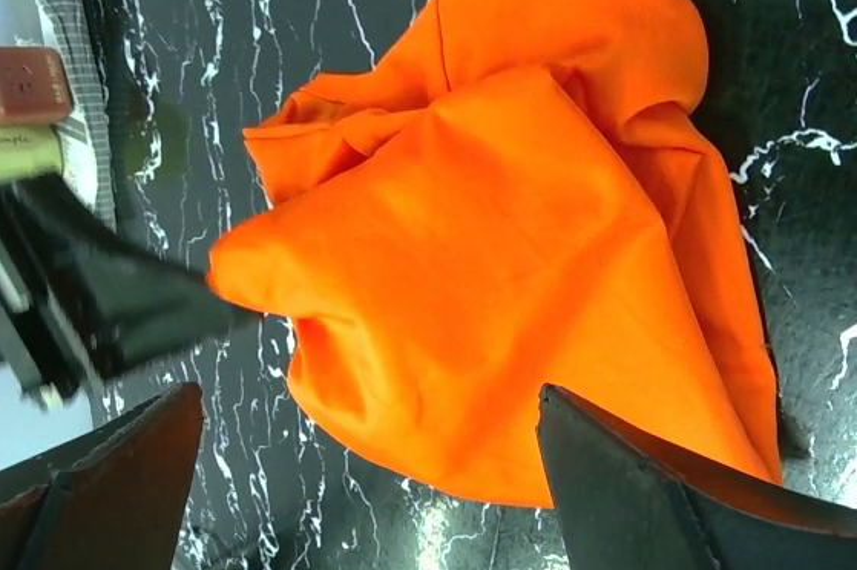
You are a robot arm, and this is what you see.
Relative to the gripper, how far over to the left or right is the orange fabric at (505, 216)?
4.7 cm to the right
How far is the orange fabric at (505, 216) beyond where the jaws currently end, along the gripper axis?
7.7 cm
